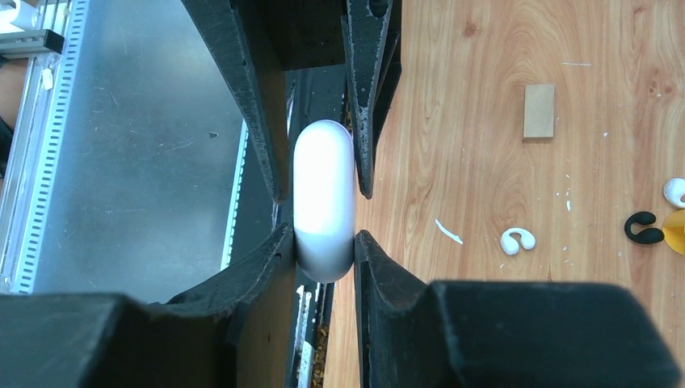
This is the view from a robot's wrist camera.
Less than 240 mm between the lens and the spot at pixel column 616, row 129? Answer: no
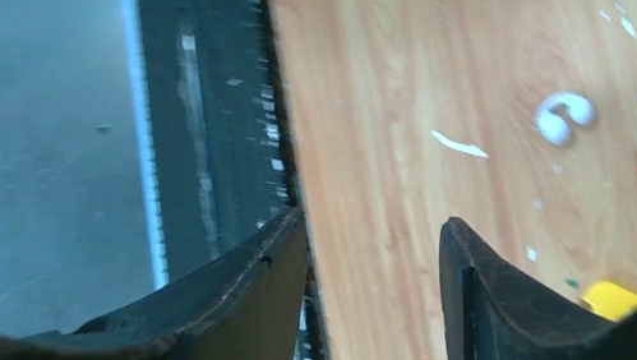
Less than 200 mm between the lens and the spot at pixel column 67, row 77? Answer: no
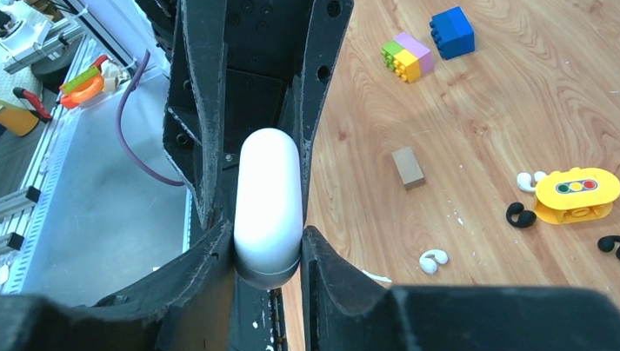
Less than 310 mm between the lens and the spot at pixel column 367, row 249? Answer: no
